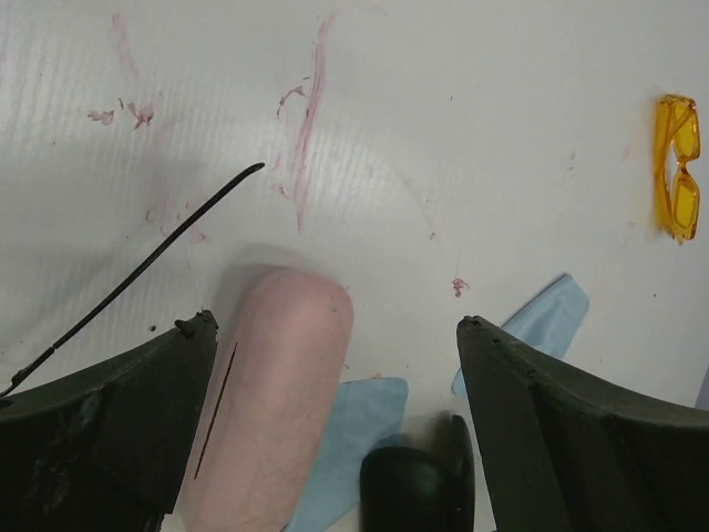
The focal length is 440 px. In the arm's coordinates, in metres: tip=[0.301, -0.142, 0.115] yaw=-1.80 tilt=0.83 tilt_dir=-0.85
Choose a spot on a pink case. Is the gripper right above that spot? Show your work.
Pink case: at (294, 327)
Spot straight below the gripper: (254, 276)
Offset right in the image ≈ 0.012 m
Offset up in the image ≈ -0.024 m
Image right, in the arm's axes = (cos(yaw), sin(yaw)) = (cos(-1.80), sin(-1.80)) = (-0.227, -0.974)
Image up, in the arm's axes = (-sin(yaw), cos(yaw)) = (0.974, -0.227)
Move = offset right * image right + offset up * image up = 0.012 * (-0.227, -0.974) + (-0.024) * (0.974, -0.227) = (-0.026, -0.006) m
Target = tip + move = (0.301, -0.142) + (-0.026, -0.006) = (0.275, -0.148) m
Distance to move = sqrt((-0.026)^2 + (-0.006)^2) = 0.027 m
Lined up (within 0.02 m)? 0.027 >= 0.02, so no
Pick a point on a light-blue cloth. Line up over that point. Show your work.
Light-blue cloth: at (547, 321)
Spot straight below the gripper: (254, 276)
Offset right in the image ≈ 0.271 m
Offset up in the image ≈ -0.082 m
Image right, in the arm's axes = (cos(yaw), sin(yaw)) = (cos(-1.80), sin(-1.80)) = (-0.227, -0.974)
Image up, in the arm's axes = (-sin(yaw), cos(yaw)) = (0.974, -0.227)
Move = offset right * image right + offset up * image up = 0.271 * (-0.227, -0.974) + (-0.082) * (0.974, -0.227) = (-0.141, -0.245) m
Target = tip + move = (0.301, -0.142) + (-0.141, -0.245) = (0.160, -0.387) m
Distance to move = sqrt((-0.141)^2 + (-0.245)^2) = 0.283 m
Already lined up (within 0.02 m)? 0.283 >= 0.02, so no
